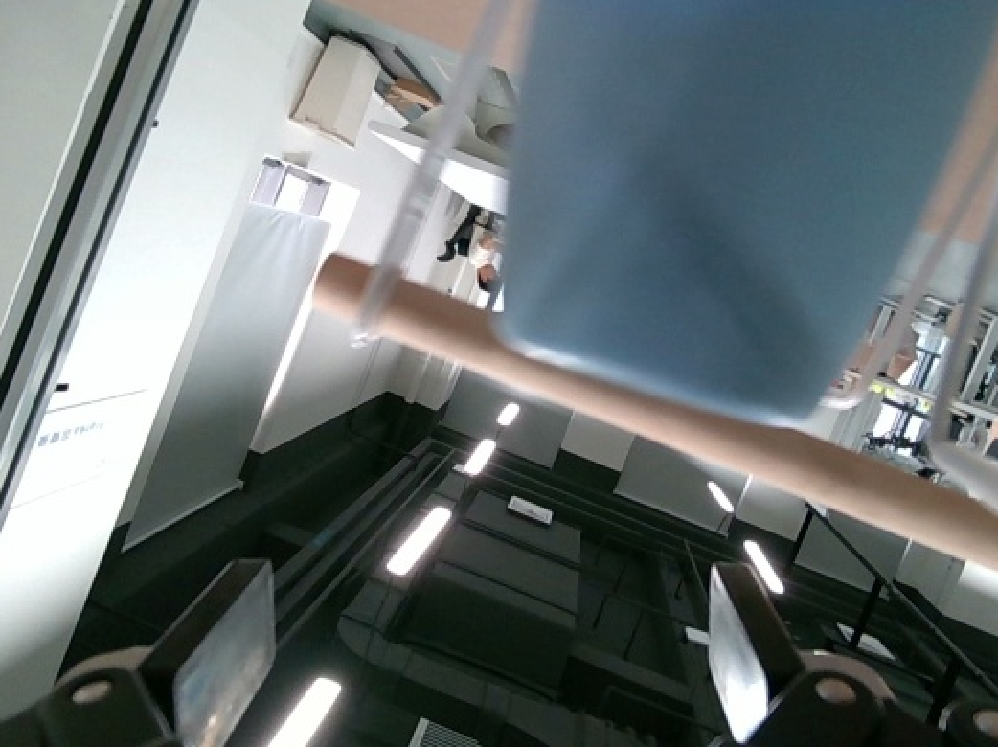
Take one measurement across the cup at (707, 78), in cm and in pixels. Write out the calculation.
Physical span ≈ 6.4 cm
Edges: (530, 38), (954, 134)
Span in the image = √((954 − 530)² + (134 − 38)²) = 435 px
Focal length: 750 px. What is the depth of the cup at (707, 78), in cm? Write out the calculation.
Distance = focal length × physical span / span in the image = 750 × 6.4 / 435 = 11.0 cm
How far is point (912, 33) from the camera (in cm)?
10.4
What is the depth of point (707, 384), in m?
0.12
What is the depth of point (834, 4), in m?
0.10
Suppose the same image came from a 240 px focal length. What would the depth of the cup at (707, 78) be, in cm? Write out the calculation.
Distance = focal length × physical span / span in the image = 240 × 6.4 / 435 = 3.5 cm
